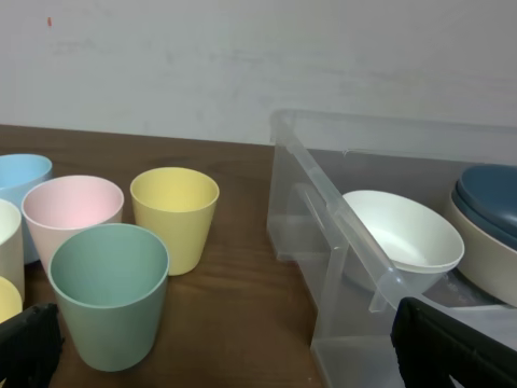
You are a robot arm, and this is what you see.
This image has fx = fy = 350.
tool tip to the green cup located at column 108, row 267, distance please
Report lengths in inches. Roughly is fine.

8 in

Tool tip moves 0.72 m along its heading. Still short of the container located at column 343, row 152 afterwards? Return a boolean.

false

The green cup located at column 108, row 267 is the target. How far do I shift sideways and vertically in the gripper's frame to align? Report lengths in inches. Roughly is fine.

left: 3 in, then down: 4 in

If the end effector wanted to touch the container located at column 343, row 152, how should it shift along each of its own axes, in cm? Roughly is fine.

right: 14 cm, then down: 5 cm, then forward: 29 cm

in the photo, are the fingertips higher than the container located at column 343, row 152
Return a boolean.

false

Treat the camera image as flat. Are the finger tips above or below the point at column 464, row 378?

above

